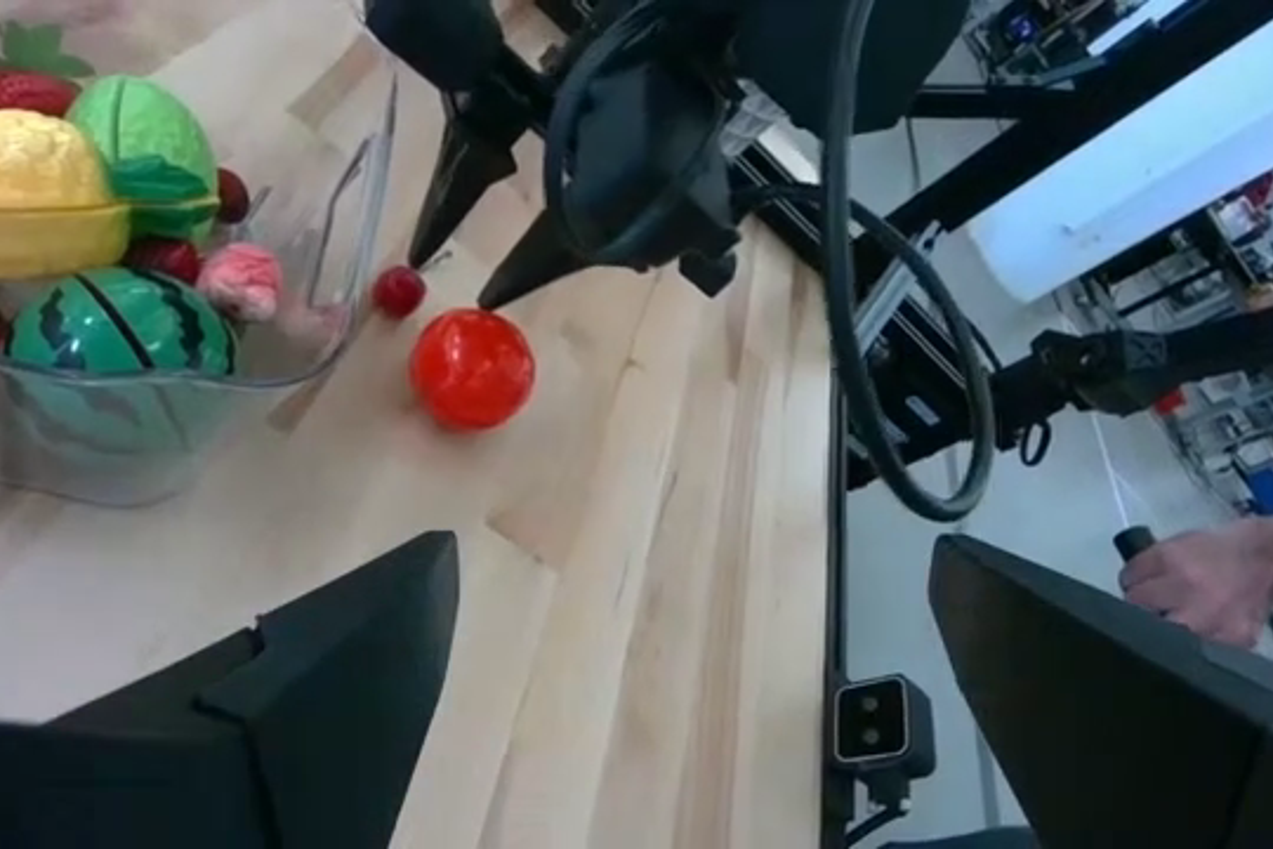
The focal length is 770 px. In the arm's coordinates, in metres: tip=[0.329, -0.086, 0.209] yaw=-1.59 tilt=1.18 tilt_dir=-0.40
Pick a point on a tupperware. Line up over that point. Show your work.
Tupperware: at (81, 307)
Going straight down, the gripper lands at: (211, 810)
Offset right in the image ≈ -0.091 m
Offset up in the image ≈ 0.102 m
Image right, in the arm's axes = (cos(yaw), sin(yaw)) = (cos(-1.59), sin(-1.59)) = (-0.019, -1.000)
Image up, in the arm's axes = (-sin(yaw), cos(yaw)) = (1.000, -0.019)
Move = offset right * image right + offset up * image up = -0.091 * (-0.019, -1.000) + 0.102 * (1.000, -0.019) = (0.104, 0.089) m
Goal = tip + move = (0.329, -0.086) + (0.104, 0.089) = (0.433, 0.003) m
Distance to move = sqrt(0.104^2 + 0.089^2) = 0.137 m
Lined up before the move (within 0.02 m)? 0.137 >= 0.02, so no
